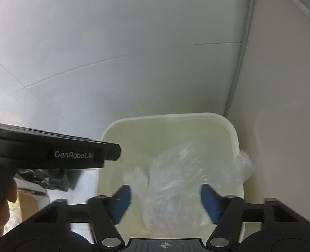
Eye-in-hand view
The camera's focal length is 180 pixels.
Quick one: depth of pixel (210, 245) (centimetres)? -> 5.3 cm
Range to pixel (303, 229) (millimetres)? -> 47 mm
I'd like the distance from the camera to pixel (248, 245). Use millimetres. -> 47 mm
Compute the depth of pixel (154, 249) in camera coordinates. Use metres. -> 0.051 m
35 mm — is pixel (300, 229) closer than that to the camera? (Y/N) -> N
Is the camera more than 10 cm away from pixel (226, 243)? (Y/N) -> N
